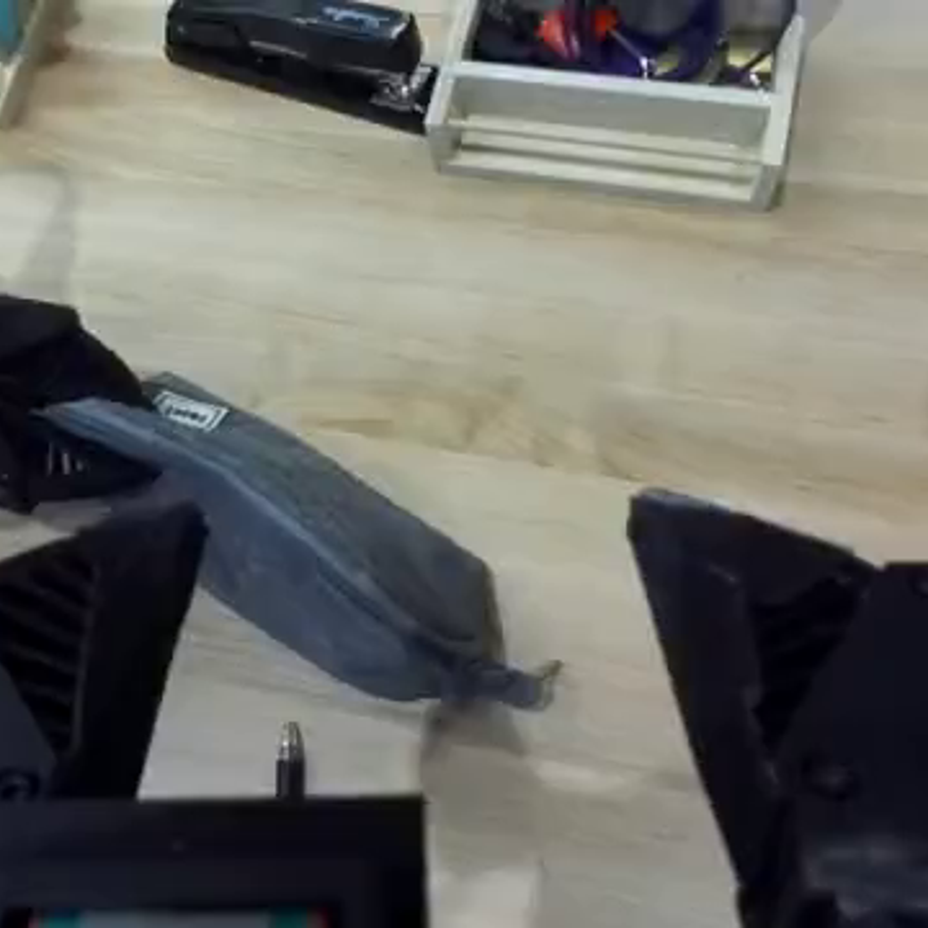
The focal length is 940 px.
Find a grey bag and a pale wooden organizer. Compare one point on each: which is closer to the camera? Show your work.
Grey bag: at (333, 568), depth ≈ 37.2 cm
Pale wooden organizer: at (596, 130), depth ≈ 51.4 cm
Depths: 37.2 < 51.4
Closer: grey bag
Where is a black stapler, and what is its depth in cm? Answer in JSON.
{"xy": [328, 52], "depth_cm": 52.4}
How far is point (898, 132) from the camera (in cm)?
50.3
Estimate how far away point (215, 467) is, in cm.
39.5
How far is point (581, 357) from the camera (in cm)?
48.6
